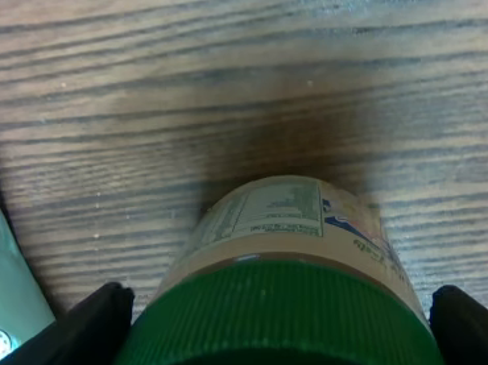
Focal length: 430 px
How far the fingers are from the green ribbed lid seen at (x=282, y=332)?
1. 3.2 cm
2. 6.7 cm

1.

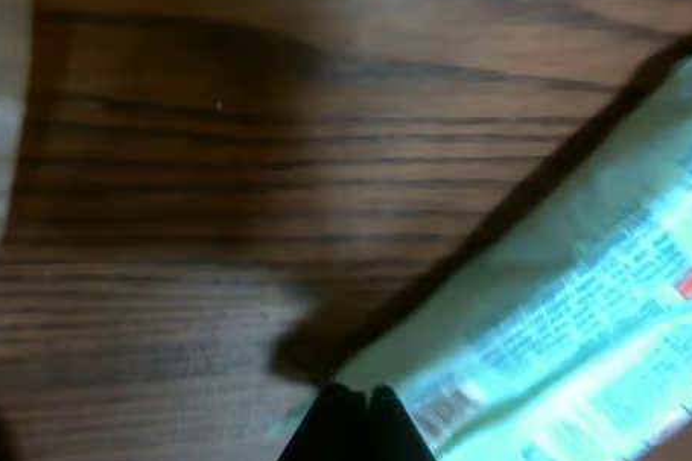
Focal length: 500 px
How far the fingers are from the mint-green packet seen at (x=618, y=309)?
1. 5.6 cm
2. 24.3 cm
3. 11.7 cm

1.

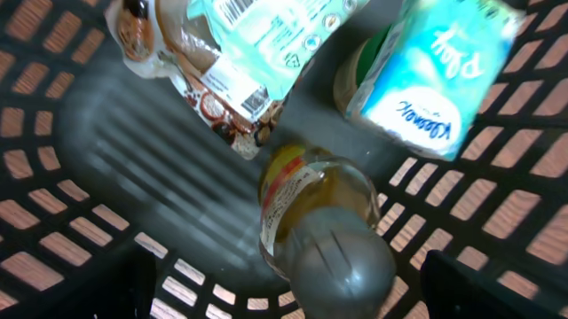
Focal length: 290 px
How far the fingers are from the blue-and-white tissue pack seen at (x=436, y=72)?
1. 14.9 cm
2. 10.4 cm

2.

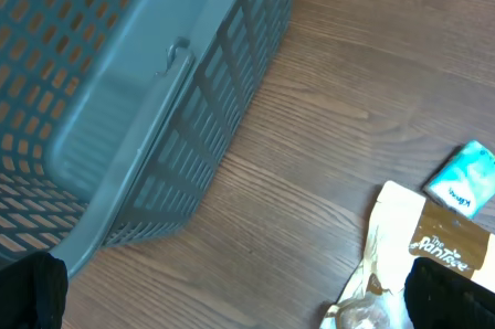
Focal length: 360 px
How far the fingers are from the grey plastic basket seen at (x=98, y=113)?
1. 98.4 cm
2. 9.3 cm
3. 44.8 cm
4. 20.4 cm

3.

